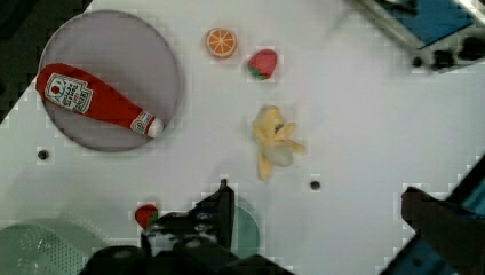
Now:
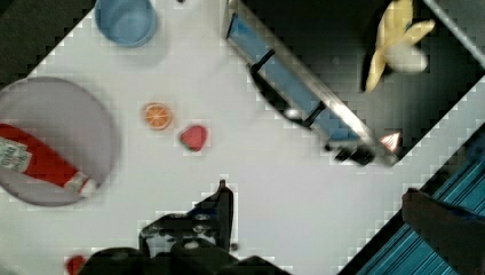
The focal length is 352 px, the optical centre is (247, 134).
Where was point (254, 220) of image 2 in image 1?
out of view
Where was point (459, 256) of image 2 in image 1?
on the gripper
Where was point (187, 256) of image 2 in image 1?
on the gripper
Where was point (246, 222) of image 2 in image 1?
out of view
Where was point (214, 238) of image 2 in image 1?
on the gripper
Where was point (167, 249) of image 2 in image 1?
on the gripper
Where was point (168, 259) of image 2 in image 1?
on the gripper
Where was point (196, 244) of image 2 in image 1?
on the gripper
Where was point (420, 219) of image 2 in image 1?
on the gripper
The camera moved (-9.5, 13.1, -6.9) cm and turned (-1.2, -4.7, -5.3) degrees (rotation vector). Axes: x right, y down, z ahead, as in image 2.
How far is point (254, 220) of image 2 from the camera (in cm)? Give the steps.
Same point in image 1: out of view, so can't triangulate
Depth by eye ≈ 62.0 cm
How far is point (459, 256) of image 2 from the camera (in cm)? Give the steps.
Same point in image 1: it moves with the camera, so can't triangulate
Depth by eye ≈ 12.7 cm
